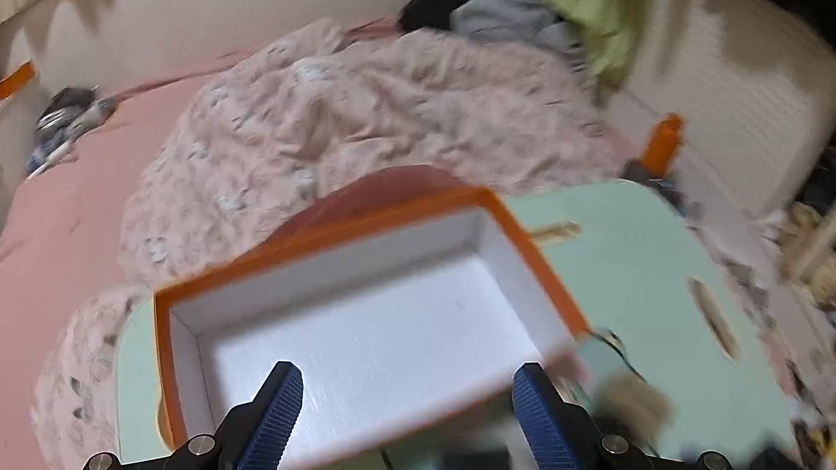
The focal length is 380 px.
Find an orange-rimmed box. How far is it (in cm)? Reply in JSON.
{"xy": [408, 314], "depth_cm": 27.1}
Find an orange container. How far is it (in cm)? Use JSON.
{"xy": [667, 137], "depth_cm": 60.8}
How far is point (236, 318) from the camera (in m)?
0.251
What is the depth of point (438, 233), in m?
0.274
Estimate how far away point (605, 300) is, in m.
0.287
